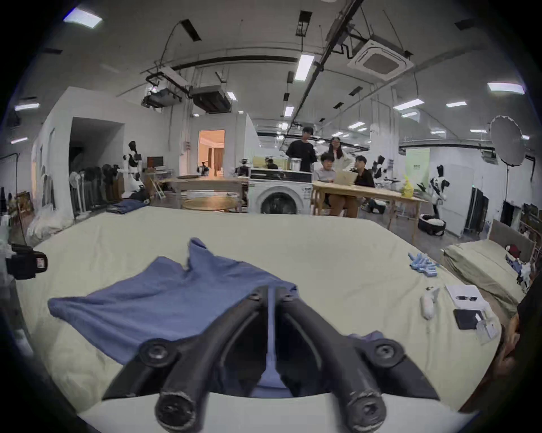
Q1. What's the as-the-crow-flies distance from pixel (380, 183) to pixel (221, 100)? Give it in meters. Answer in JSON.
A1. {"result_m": 5.59}

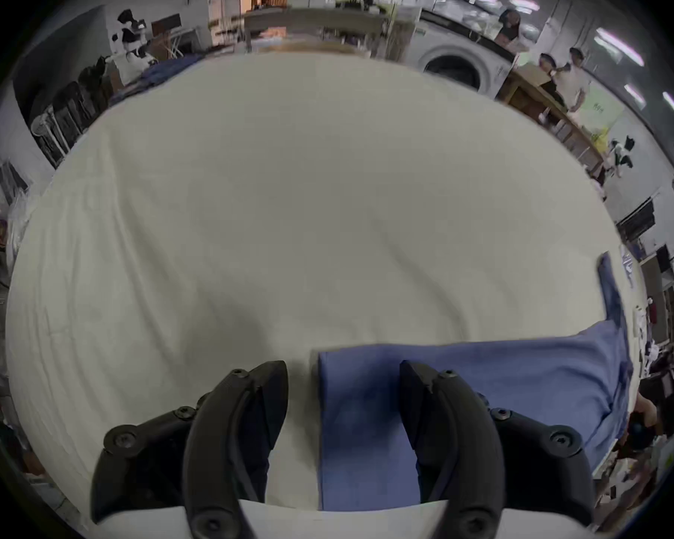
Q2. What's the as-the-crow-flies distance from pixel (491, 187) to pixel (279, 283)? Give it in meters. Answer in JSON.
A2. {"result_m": 0.25}

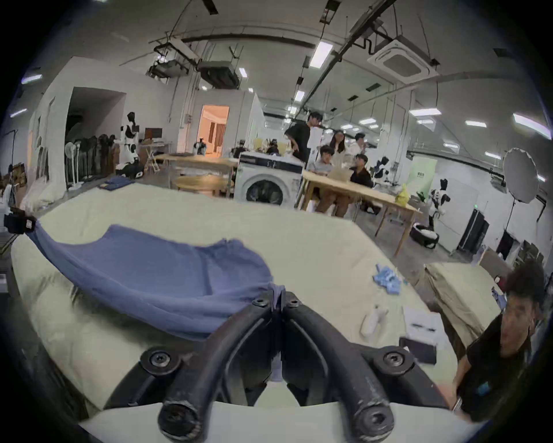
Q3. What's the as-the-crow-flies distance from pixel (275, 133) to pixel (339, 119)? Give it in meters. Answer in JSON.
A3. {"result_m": 3.60}

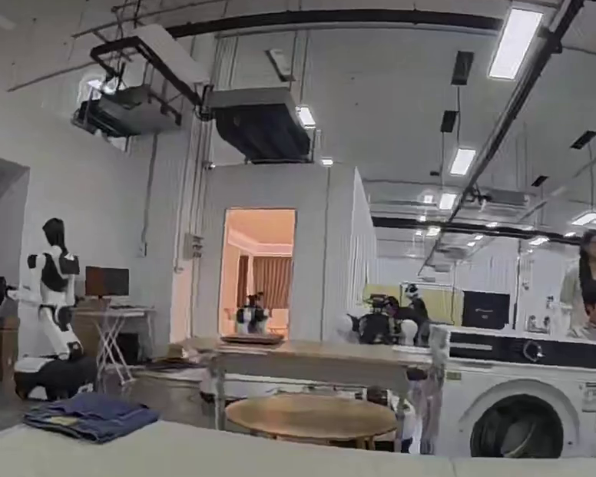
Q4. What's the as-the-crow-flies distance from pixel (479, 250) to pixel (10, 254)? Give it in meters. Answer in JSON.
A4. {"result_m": 7.65}

